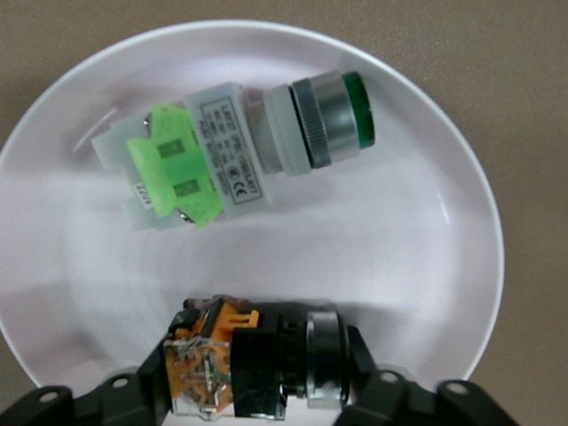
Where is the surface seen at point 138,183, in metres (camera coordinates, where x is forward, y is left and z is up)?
(0.107, 0.046, 0.010)

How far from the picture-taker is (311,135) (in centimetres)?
9.8

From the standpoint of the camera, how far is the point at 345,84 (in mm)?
98

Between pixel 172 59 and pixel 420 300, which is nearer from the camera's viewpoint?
pixel 172 59

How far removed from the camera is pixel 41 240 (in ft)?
0.421

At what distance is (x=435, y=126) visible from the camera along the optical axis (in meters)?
0.108

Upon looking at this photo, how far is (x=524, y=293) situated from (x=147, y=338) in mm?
163

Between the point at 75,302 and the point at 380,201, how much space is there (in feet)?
0.426

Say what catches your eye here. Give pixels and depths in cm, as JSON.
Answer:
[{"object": "green switch", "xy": [232, 155], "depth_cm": 9.7}, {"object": "orange switch", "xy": [254, 363], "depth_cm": 12.0}]

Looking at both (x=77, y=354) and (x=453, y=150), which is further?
(x=77, y=354)

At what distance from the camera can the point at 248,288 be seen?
143 mm

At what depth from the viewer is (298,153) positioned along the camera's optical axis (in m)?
0.101

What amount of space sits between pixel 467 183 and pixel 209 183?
0.084 meters

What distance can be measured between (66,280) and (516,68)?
0.185 m

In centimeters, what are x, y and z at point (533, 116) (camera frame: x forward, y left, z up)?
(12.1, -8.8, 3.5)

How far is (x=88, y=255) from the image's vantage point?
0.136m

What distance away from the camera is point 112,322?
14.6cm

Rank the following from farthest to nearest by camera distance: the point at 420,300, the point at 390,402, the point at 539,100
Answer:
the point at 420,300, the point at 539,100, the point at 390,402
